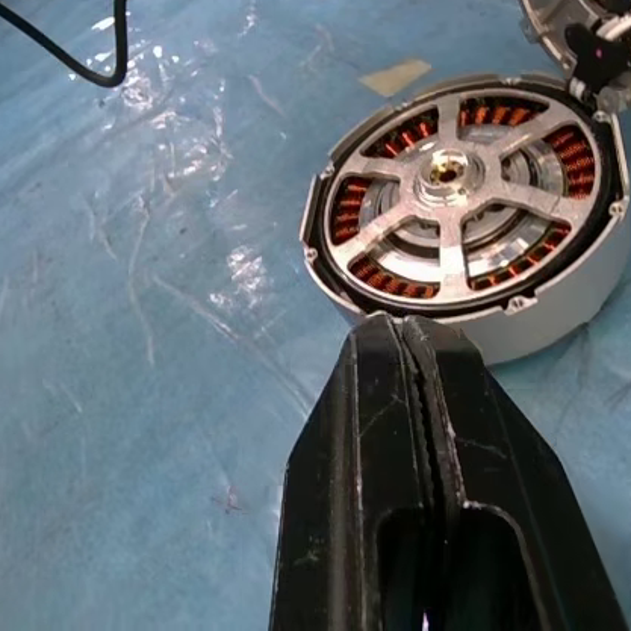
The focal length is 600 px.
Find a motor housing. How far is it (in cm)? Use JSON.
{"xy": [566, 301], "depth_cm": 14.6}
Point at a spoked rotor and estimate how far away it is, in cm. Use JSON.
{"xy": [456, 192], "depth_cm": 16.7}
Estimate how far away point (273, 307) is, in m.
0.217
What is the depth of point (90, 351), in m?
0.247
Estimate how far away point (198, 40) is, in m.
0.385
